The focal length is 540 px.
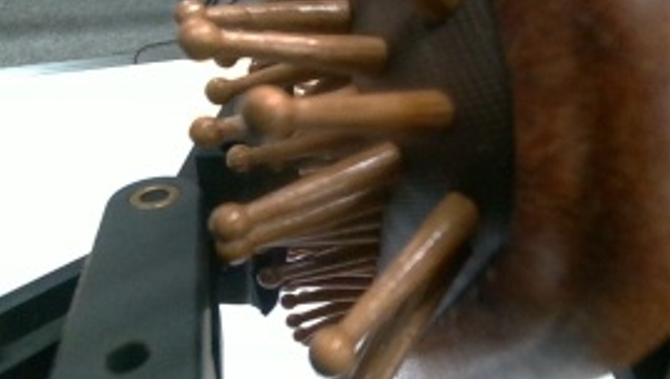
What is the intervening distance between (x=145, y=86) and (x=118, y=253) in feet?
1.212

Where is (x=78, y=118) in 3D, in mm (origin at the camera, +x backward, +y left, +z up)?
(-365, 171, 48)

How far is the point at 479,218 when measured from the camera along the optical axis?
0.229ft

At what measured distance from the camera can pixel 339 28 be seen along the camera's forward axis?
9.2 cm

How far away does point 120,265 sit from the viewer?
72 millimetres

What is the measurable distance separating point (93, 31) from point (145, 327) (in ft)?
4.770

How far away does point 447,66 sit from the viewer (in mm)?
70

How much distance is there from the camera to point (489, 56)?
6.2cm

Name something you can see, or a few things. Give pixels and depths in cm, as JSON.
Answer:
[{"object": "brush", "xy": [601, 113], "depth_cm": 5.0}]

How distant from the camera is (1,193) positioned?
1.011ft

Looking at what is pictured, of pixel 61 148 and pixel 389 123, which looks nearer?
pixel 389 123

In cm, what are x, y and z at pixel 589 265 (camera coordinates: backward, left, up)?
(-5.5, -2.6, -0.8)

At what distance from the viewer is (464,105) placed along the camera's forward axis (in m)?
0.068

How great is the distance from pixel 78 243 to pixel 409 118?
0.284 m

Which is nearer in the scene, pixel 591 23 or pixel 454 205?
pixel 591 23

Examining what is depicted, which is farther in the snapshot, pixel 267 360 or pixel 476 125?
pixel 267 360

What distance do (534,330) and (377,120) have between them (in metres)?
0.032

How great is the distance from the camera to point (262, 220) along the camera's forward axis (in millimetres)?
78
